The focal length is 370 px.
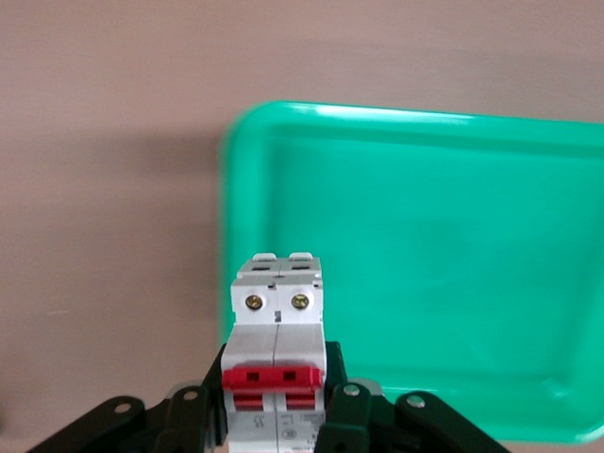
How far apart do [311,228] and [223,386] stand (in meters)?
0.172

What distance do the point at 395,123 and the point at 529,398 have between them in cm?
27.9

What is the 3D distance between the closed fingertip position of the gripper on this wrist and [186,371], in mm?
196

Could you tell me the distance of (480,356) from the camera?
1.040 feet

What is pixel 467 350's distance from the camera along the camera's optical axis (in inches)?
12.42

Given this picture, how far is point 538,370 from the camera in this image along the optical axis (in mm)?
322

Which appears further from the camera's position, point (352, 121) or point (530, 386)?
point (530, 386)

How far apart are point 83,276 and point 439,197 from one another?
28.9 centimetres

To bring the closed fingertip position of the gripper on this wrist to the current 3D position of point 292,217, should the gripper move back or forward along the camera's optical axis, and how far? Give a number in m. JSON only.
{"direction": "forward", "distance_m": 0.117}

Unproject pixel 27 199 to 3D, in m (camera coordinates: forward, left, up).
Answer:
(0.276, 0.211, 0.022)

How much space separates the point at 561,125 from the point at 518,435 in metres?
0.256

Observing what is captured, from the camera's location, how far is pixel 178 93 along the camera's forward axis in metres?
0.253

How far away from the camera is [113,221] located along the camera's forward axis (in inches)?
11.05

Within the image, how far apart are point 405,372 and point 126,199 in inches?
10.77

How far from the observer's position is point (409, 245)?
0.941 feet

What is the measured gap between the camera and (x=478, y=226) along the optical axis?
11.10 inches

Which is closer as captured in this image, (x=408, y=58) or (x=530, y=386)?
(x=408, y=58)

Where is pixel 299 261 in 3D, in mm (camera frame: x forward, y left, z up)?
(172, 2, -16)

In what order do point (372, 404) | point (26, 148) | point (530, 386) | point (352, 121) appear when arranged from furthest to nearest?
point (530, 386) → point (26, 148) → point (352, 121) → point (372, 404)

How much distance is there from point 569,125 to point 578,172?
0.045 m

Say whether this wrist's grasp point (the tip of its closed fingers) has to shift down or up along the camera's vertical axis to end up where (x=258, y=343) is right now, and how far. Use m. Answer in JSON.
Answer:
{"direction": "up", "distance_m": 0.018}

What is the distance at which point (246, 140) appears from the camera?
244mm

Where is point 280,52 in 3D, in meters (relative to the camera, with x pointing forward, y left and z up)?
(0.245, 0.016, 0.118)

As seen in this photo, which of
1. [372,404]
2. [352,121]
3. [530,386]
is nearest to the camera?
[372,404]

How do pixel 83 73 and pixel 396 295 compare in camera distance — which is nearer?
pixel 83 73

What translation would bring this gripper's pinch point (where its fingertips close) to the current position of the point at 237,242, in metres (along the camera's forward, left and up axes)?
(0.105, 0.038, 0.049)

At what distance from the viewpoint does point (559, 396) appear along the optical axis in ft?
1.067
